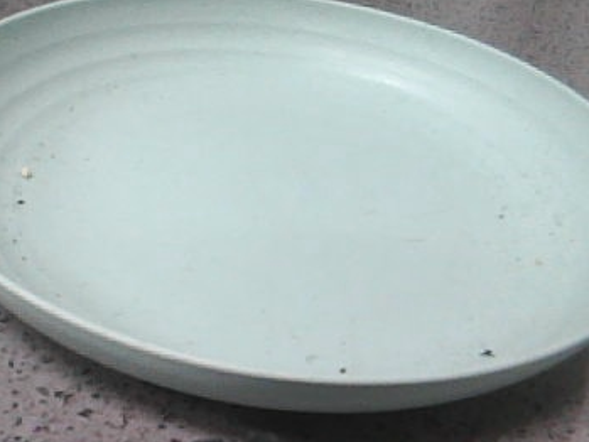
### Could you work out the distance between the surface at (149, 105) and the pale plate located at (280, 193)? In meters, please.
0.063 m

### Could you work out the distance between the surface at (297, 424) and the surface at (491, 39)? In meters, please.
0.254 m

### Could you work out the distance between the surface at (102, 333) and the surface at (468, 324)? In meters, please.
0.097 m

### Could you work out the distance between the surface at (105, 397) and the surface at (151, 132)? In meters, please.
0.111 m

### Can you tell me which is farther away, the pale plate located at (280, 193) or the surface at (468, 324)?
the pale plate located at (280, 193)

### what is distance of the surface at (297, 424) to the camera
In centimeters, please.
17.6 cm

